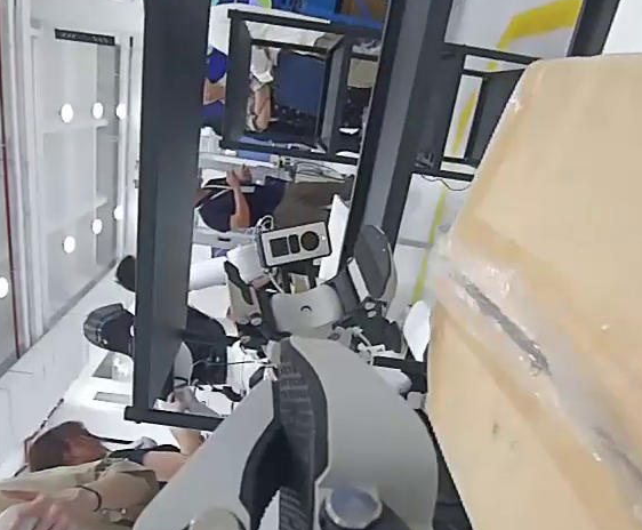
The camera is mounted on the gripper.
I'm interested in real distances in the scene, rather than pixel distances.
* **Euclidean the spot at pixel column 169, row 310–the spot at pixel column 523, row 470:** 69.5 cm
* **Euclidean the spot at pixel column 142, row 342–the spot at pixel column 219, row 524:** 73.3 cm
* **Euclidean the spot at pixel column 503, row 265–the spot at pixel column 474, row 496:** 12.9 cm
